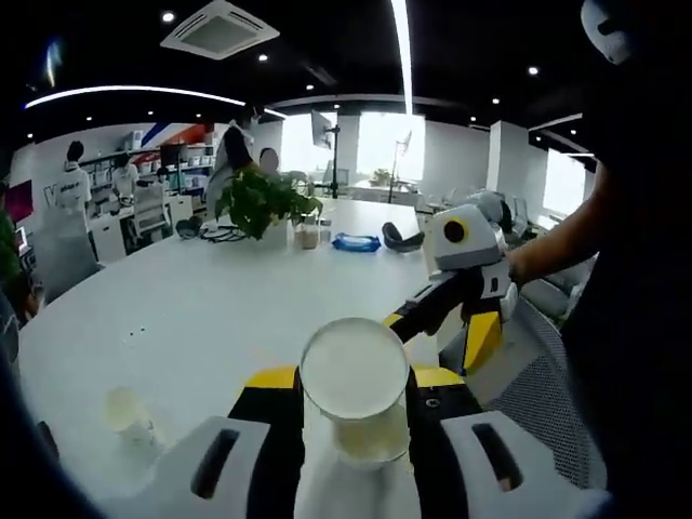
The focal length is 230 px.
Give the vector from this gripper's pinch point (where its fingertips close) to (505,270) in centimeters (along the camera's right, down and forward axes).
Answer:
(15.0, -3.8, 5.9)

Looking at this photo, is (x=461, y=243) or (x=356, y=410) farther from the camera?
(x=461, y=243)

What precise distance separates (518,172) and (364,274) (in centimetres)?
492.5

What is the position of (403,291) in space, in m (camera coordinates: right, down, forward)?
(0.139, 0.088, 0.595)

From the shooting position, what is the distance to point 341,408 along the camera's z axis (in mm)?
81

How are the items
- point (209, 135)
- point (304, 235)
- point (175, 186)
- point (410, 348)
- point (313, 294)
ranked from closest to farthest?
point (410, 348) → point (313, 294) → point (304, 235) → point (175, 186) → point (209, 135)

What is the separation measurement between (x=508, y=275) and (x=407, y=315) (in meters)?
0.109

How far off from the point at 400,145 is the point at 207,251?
9.355 ft

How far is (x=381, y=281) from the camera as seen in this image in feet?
2.088

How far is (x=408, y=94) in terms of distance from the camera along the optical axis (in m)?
3.336

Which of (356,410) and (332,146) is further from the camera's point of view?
(332,146)

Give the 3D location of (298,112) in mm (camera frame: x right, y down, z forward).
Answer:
(-1443, -3984, 5236)

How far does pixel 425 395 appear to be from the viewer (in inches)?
2.86

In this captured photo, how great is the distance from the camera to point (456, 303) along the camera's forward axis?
244mm

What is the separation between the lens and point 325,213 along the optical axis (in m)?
1.421

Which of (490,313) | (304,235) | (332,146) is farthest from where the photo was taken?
(332,146)

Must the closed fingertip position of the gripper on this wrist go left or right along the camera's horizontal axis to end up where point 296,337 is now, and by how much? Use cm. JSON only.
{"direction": "left", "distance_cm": 10.1}

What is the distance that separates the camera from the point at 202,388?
258 mm

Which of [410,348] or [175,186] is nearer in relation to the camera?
[410,348]

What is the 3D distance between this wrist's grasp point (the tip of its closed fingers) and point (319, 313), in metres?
0.376

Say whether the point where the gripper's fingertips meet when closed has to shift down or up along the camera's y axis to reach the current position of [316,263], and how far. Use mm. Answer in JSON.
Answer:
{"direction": "up", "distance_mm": 35}

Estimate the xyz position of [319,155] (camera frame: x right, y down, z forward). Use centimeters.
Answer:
(-80.0, -257.4, 526.1)

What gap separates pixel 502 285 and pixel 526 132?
5.441 meters

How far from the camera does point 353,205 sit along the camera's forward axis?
1.735 meters

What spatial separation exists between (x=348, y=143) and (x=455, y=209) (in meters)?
5.844

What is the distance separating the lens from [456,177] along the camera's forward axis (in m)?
4.924

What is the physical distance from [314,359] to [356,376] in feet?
0.073
